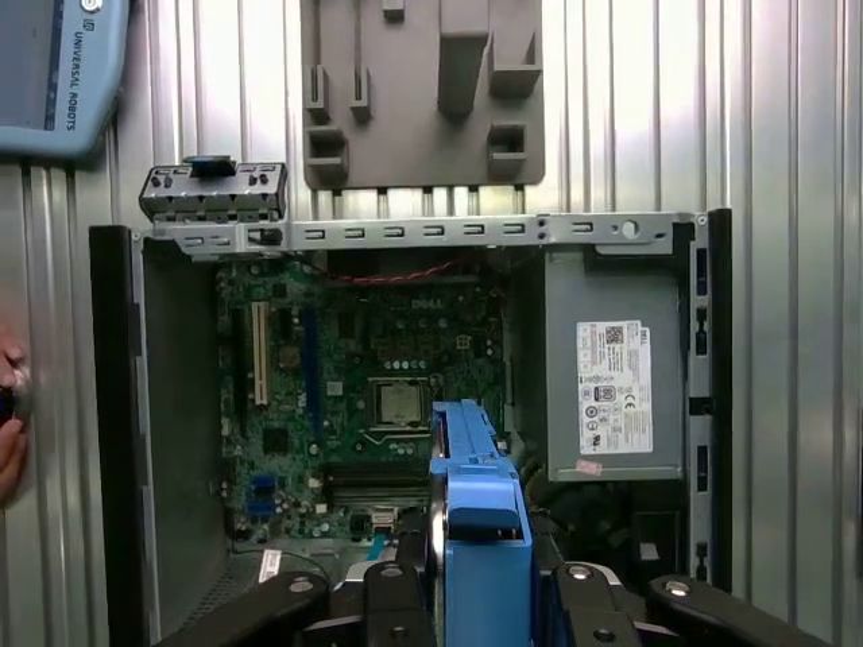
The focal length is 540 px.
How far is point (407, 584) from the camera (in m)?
0.108
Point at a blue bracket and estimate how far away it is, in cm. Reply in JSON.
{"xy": [490, 542], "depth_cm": 13.2}
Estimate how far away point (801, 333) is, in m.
0.462
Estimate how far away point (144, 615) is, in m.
0.310
